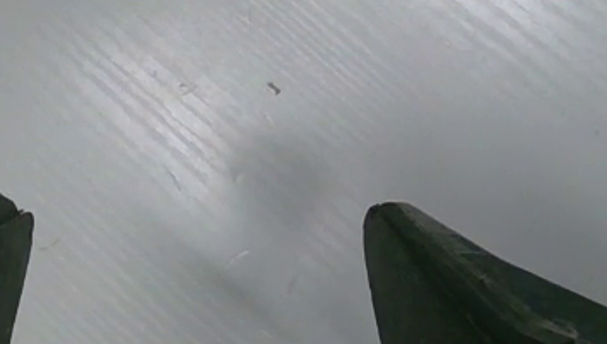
Question: I'd like the distance from the camera to the spot at pixel x=563, y=262. I need it in mm. Return JSON.
Answer: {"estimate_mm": 201}

Question: Has the spot at pixel x=546, y=45 got more than 400 mm of space between it and the camera? Return JSON.
Answer: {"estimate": false}

Question: Quick one: depth of the spot at pixel x=483, y=7 in mm? Return JSON.
Answer: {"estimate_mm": 198}

Question: In this photo, does the spot at pixel x=245, y=279 lie less than 100 mm from the point the shot was taken from? Return JSON.
Answer: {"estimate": false}

Question: Which is the closer of the two, the spot at pixel x=501, y=40 or the spot at pixel x=2, y=168? Return JSON.
Answer: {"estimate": "spot at pixel x=501, y=40"}

